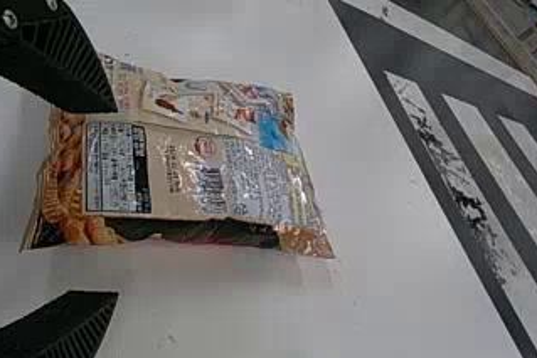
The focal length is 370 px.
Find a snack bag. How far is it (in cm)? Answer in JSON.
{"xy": [177, 170], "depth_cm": 22.9}
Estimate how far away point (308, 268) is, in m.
0.31
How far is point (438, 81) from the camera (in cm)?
320.2
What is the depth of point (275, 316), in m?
0.27
